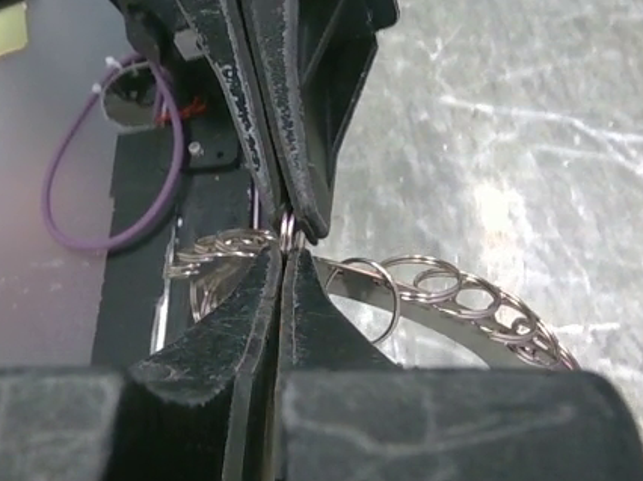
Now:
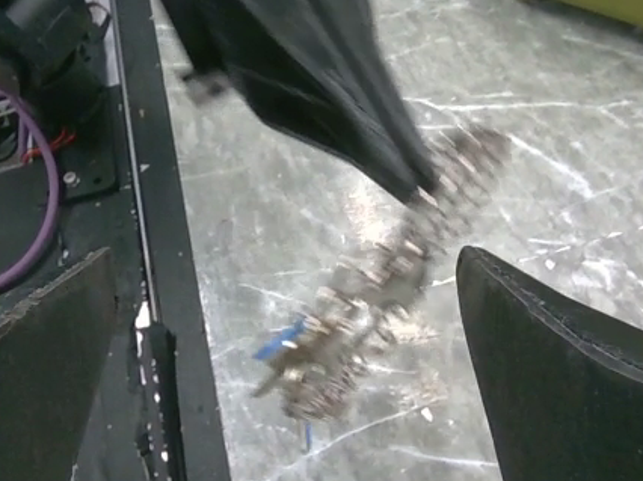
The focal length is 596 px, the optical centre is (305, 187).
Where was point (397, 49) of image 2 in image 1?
[556, 58]
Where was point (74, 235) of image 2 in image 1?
[190, 206]
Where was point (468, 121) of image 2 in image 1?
[624, 153]
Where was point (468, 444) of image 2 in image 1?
out of view
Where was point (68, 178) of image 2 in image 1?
[193, 148]
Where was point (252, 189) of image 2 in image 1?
[370, 189]
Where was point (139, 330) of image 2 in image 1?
hidden
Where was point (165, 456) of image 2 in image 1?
hidden
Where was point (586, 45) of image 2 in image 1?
out of view
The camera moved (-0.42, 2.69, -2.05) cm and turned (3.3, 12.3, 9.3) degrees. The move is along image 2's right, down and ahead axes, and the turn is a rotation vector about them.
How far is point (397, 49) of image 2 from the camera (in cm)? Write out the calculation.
Match in image 1: (556, 58)
Lens distortion: small
Corrected for the turn = (556, 58) rotated by (-3.3, -12.3, -9.3) degrees = (395, 74)
Disparity in y = 74 − 49 = 25 px
Pixels from centre = 74 − 187 = -113 px
Depth = (focal length × move down − pixels from centre × move ahead) ÷ disparity = (596 × 2.69 − (-113) × (-2.05)) ÷ 25 = (1603.24 − 231.65) ÷ 25 = 1371.59 ÷ 25 = 54.9 cm
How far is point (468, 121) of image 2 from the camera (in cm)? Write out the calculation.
Match in image 1: (624, 153)
Lens distortion: small
Corrected for the turn = (624, 153) rotated by (-3.3, -12.3, -9.3) degrees = (468, 152)
Disparity in y = 152 − 121 = 31 px
Pixels from centre = 152 − 187 = -35 px
Depth = (focal length × move down − pixels from centre × move ahead) ÷ disparity = (596 × 2.69 − (-35) × (-2.05)) ÷ 31 = (1603.24 − 71.75) ÷ 31 = 1531.49 ÷ 31 = 49.4 cm
